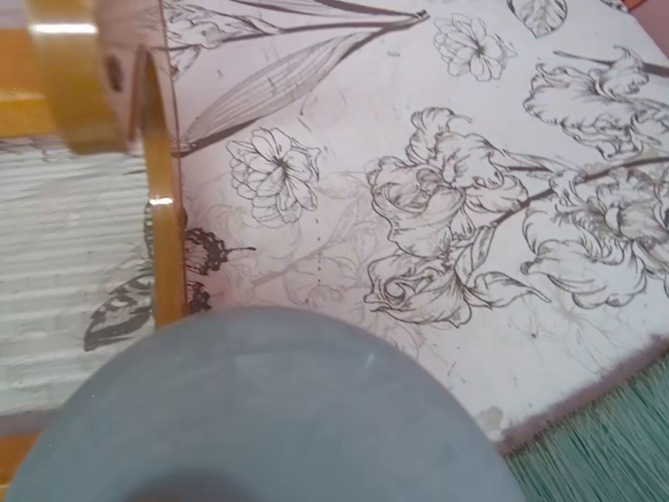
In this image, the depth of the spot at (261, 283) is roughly 9.3 in.
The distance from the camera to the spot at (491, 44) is 14.0 in.
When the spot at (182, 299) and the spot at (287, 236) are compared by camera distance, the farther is the spot at (287, 236).
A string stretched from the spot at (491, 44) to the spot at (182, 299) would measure 11.4 in.
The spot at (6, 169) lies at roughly 9.4 in from the camera.
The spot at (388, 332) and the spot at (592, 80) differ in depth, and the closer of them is the spot at (388, 332).
